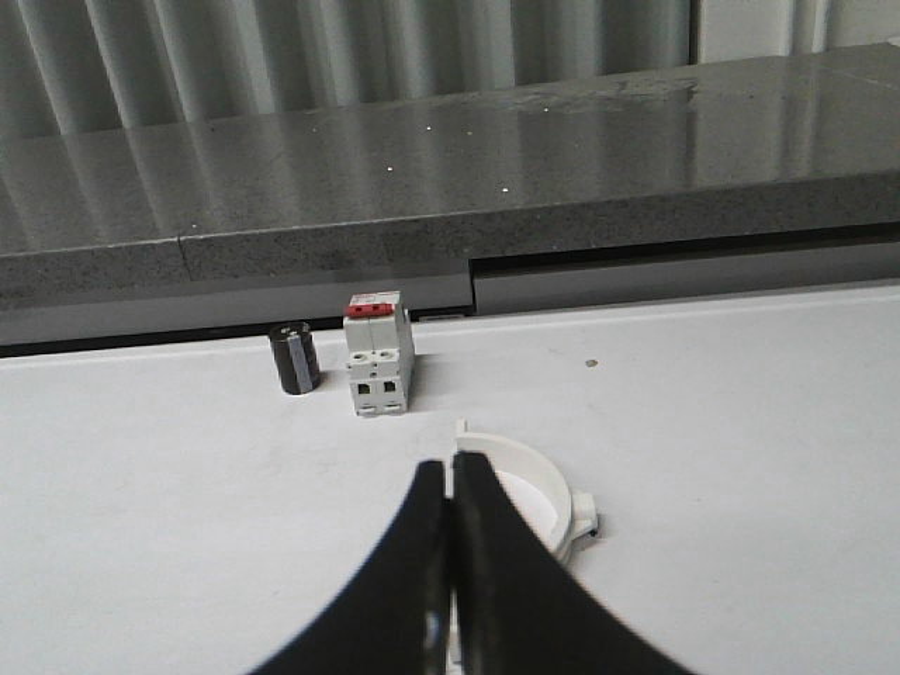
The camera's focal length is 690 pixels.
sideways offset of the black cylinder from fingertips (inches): left: 4.6
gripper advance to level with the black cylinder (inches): 14.2
